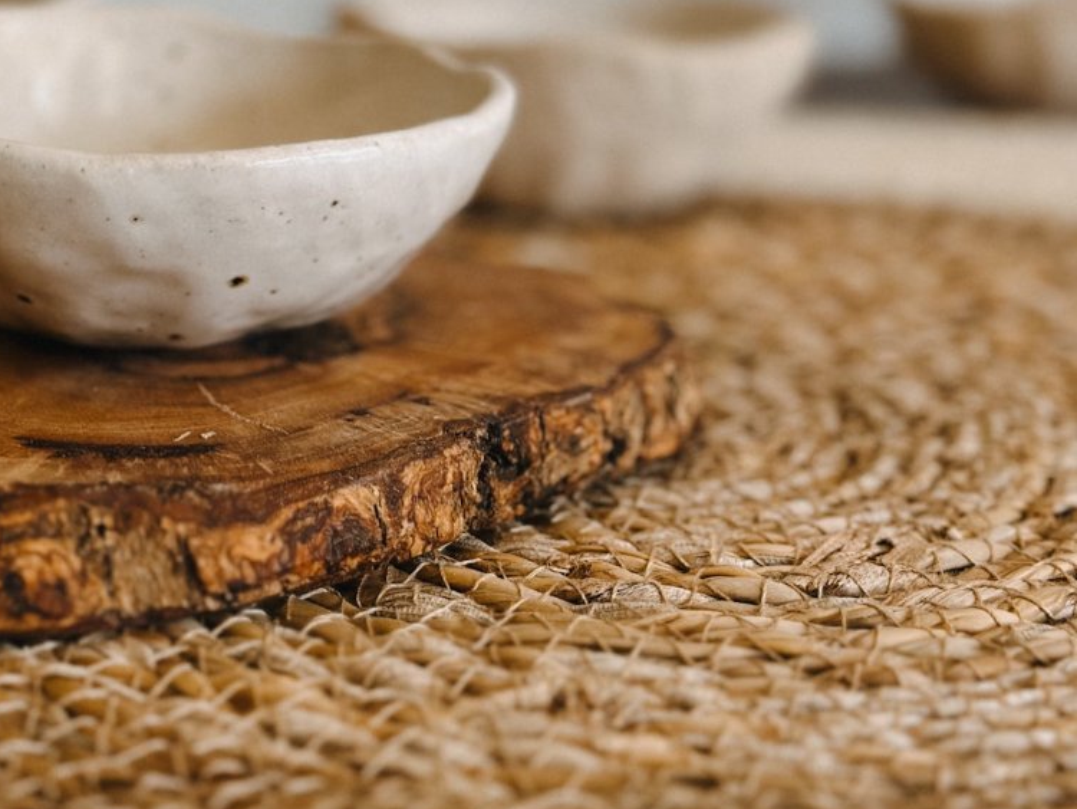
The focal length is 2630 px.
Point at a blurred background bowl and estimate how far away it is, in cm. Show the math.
Pixel: (609, 84)
Endpoints: (339, 17), (777, 107)
Size in pixels = √((777 − 339)² + (107 − 17)²) = 447 px
Real size ≈ 9.9 cm
Distance from the camera = focal length × real size ÷ size in pixels = 2630 × 9.9 ÷ 447 = 58.2 cm
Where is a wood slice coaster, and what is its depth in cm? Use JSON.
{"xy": [132, 444], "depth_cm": 37.6}
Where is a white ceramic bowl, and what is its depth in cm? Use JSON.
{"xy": [158, 167], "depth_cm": 37.6}
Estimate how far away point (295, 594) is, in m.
0.375
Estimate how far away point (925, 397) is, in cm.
46.1
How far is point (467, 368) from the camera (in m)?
0.411
